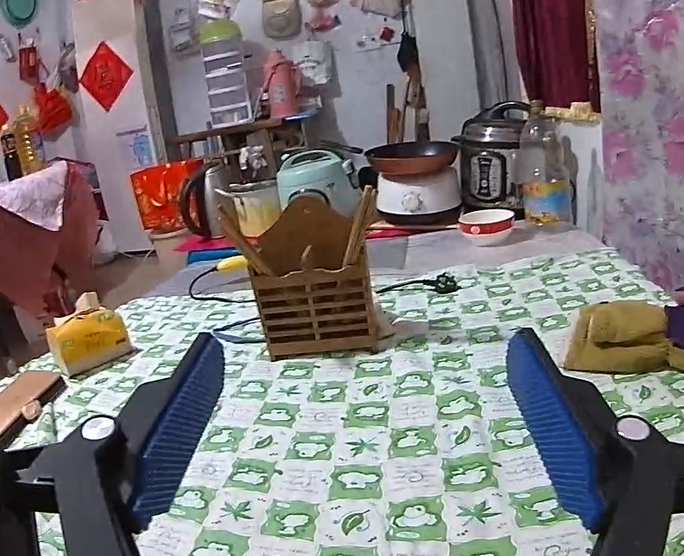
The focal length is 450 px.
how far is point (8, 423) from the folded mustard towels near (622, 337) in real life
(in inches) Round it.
roughly 27 inches
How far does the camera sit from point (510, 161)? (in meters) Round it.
That's 1.02 meters.
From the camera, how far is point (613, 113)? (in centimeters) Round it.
Somewhere near 69 centimeters.
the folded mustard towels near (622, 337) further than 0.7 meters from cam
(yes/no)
no
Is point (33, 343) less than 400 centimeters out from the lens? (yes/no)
yes
